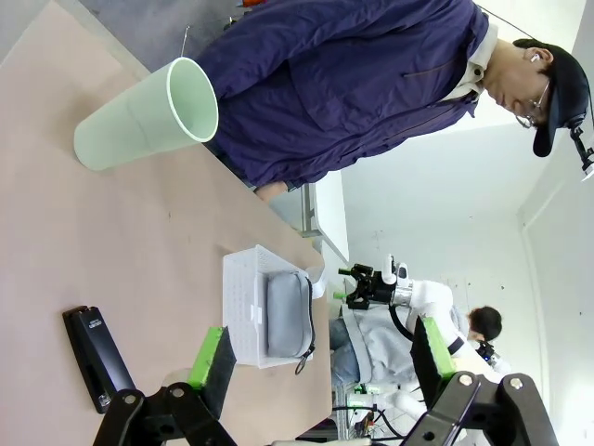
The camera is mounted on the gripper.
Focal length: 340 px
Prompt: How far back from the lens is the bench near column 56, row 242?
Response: 288 mm.

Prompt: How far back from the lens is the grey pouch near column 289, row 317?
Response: 714 mm.

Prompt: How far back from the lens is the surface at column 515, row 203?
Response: 3031 mm.

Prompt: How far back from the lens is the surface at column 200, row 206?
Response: 563 mm.

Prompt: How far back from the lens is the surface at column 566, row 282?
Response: 2252 mm.

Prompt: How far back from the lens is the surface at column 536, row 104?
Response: 505 mm.

